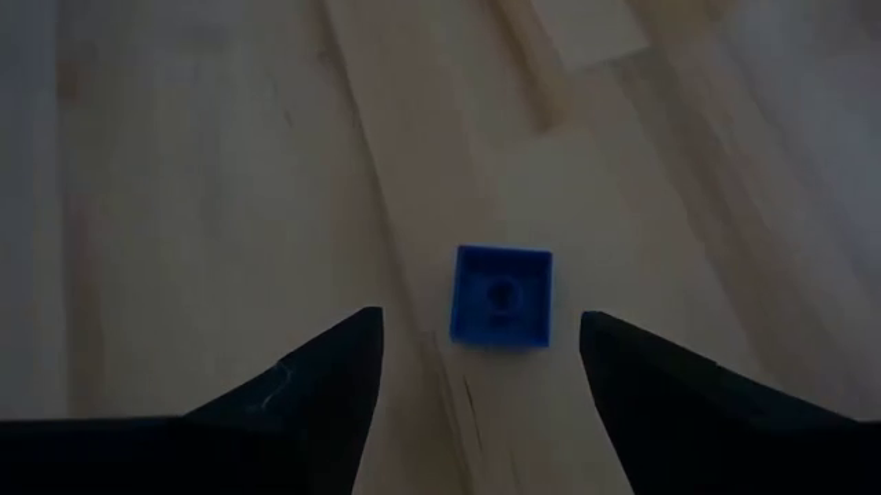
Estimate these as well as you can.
How far is it, along the gripper's heading, from the fingertips to the small blue block? 47 mm
